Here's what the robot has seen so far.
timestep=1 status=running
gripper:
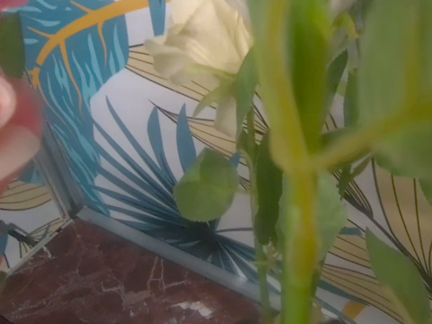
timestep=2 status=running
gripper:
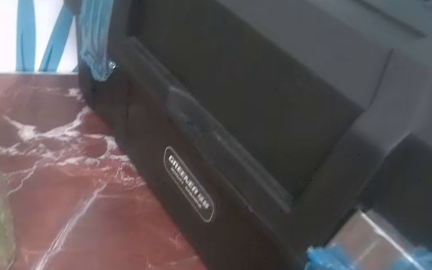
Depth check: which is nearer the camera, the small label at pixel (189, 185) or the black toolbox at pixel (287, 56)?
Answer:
The black toolbox
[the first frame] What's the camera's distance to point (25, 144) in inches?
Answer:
5.3 in
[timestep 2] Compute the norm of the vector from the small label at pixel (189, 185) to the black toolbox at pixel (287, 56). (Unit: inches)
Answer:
4.5 in
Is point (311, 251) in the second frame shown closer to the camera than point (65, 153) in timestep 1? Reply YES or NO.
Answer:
YES
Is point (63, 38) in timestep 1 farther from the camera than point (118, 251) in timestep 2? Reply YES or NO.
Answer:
YES
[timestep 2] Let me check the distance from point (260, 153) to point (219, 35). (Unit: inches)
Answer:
2.5 in
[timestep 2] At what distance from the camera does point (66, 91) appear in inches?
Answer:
15.9 in
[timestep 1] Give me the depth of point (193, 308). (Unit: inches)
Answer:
21.2 in
